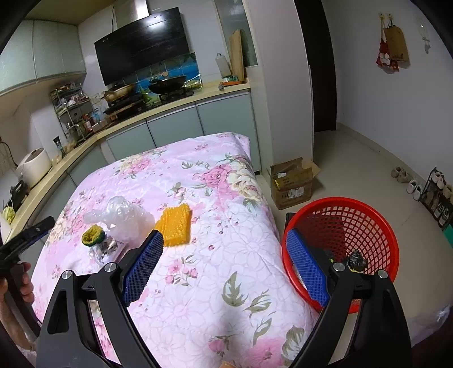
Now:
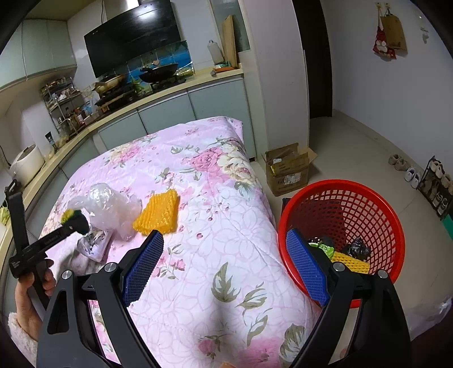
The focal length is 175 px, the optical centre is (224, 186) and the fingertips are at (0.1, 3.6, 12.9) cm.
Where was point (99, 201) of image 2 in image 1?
[121, 213]
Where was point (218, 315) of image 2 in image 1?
[228, 318]
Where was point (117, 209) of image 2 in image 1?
[137, 221]
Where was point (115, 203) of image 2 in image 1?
[135, 215]
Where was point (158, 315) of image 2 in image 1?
[172, 318]
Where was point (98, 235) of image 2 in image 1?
[112, 244]
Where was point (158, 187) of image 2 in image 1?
[170, 200]
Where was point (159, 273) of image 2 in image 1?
[173, 280]
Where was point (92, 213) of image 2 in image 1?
[113, 225]
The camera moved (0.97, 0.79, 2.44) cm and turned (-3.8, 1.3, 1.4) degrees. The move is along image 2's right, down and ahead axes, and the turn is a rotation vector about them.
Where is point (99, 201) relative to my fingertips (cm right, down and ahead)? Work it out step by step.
Match in image 1: (121, 213)
Lens distortion: too large to triangulate
Depth ≈ 19.4 cm
Right of the camera ≈ -17.2 cm
Down from the camera ≈ 2.1 cm
Offset = (right, down, depth) - fingertips = (-17.2, 2.1, 19.4) - (0.1, 3.6, 12.9) = (-17.3, -1.5, 6.5) cm
Between the fingers? no
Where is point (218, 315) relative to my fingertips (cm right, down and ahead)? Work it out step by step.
Match in image 1: (228, 318)
Lens distortion: too large to triangulate
Depth ≈ 13.7 cm
Right of the camera ≈ -0.6 cm
Down from the camera ≈ 12.7 cm
Offset = (right, down, depth) - fingertips = (-0.6, 12.7, 13.7) - (0.1, 3.6, 12.9) = (-0.7, 9.1, 0.8) cm
Between the fingers? no
